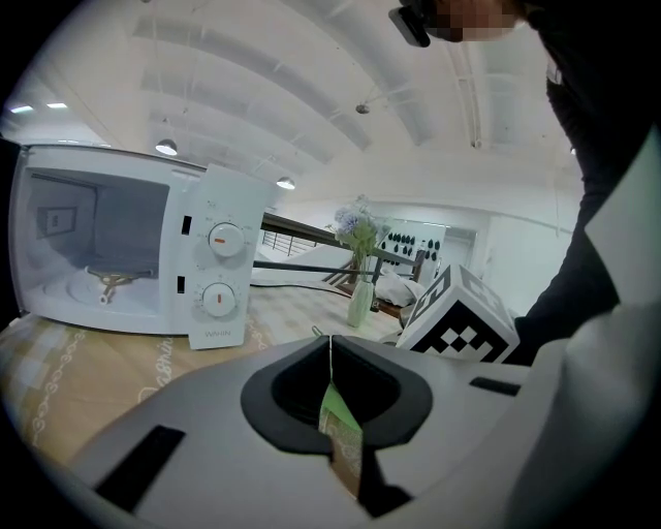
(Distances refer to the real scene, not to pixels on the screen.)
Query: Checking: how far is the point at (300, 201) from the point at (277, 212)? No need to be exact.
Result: About 140 cm
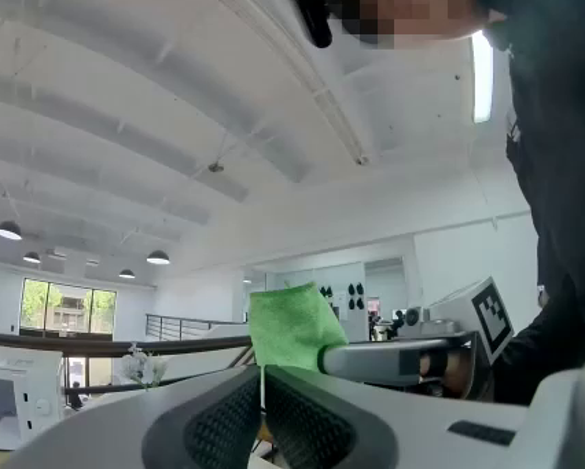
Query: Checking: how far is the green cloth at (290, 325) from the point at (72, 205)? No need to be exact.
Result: About 585 cm
